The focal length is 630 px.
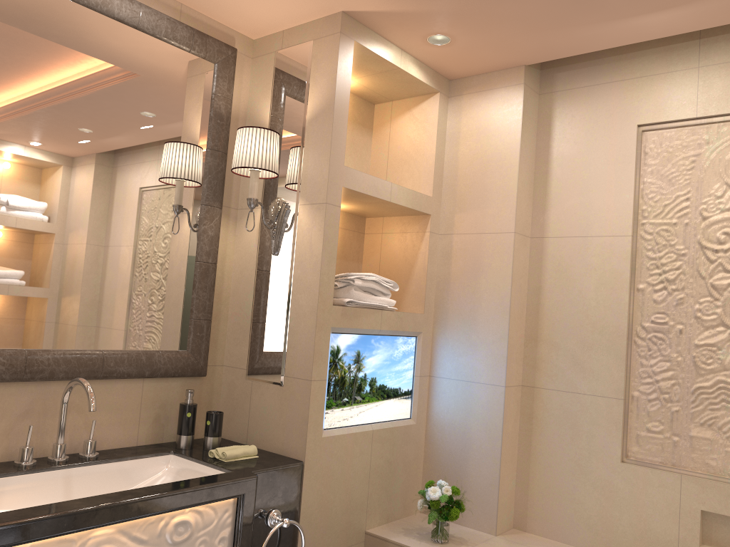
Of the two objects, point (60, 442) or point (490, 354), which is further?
point (490, 354)

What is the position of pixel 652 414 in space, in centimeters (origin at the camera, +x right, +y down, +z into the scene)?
(109, 54, 240)

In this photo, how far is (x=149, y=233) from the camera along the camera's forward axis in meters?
2.27

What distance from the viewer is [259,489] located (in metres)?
2.06

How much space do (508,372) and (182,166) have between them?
60.4 inches

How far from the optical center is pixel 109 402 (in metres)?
2.18

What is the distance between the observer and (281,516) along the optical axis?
84.1 inches

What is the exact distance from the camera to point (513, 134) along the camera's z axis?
2690 millimetres

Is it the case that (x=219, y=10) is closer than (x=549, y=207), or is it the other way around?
(x=219, y=10)

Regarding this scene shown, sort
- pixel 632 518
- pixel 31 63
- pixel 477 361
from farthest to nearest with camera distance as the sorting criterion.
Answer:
pixel 477 361, pixel 632 518, pixel 31 63

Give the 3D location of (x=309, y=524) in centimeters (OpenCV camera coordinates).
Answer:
(-20, 89, 225)

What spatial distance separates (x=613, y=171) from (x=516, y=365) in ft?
2.91

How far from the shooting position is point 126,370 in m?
2.18

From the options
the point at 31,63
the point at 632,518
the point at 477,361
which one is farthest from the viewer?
the point at 477,361

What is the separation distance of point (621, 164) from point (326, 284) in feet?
4.22

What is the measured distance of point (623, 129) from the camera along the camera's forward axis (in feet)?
8.36

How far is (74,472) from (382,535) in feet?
3.81

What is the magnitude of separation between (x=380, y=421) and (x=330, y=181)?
100 centimetres

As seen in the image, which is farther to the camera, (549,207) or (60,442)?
(549,207)

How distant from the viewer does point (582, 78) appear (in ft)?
8.79

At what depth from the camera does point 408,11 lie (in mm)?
2300

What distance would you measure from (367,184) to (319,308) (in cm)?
54

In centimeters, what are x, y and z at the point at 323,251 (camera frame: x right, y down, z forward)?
(-15, -8, 228)
